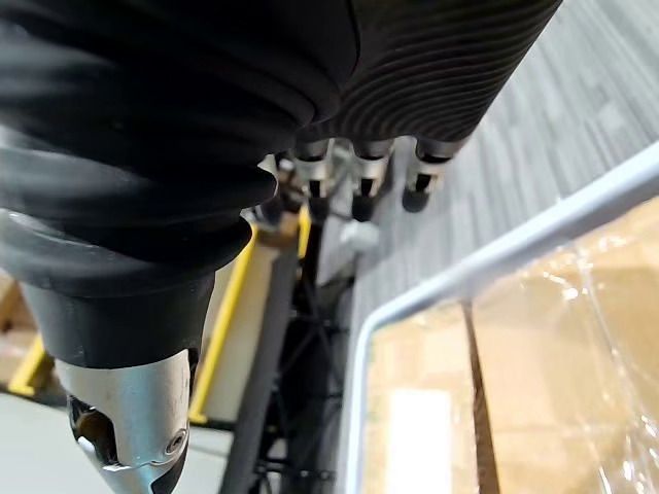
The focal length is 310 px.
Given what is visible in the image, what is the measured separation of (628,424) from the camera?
0.406 ft

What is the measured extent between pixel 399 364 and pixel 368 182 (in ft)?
0.626

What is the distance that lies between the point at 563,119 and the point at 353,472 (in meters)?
0.923

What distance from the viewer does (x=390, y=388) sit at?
27.5 centimetres

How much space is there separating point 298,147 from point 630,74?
92.4 centimetres

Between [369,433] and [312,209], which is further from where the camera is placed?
[369,433]

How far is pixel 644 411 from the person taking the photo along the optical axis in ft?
0.397

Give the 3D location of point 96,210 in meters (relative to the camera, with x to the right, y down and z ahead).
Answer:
(-0.033, -0.007, 0.045)

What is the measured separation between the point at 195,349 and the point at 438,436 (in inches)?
7.89

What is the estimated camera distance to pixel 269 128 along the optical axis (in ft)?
0.188

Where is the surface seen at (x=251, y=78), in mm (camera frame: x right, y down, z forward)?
(-11, -29, 50)

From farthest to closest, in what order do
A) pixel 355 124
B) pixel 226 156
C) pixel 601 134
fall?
pixel 601 134
pixel 355 124
pixel 226 156

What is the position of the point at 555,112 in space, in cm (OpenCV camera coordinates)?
(60.1, -37.4, 79.0)

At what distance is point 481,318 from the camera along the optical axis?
21.0cm

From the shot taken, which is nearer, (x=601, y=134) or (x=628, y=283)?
(x=628, y=283)

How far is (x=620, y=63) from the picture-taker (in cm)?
67.1

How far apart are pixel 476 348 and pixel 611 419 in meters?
0.083

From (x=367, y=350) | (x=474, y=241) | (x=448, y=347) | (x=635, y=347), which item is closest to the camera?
(x=635, y=347)

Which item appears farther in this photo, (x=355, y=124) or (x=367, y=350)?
(x=367, y=350)

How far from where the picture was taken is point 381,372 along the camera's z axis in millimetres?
298

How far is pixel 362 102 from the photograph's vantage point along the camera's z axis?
7.6cm

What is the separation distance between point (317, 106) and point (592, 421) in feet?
0.573

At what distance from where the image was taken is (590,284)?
0.157 metres
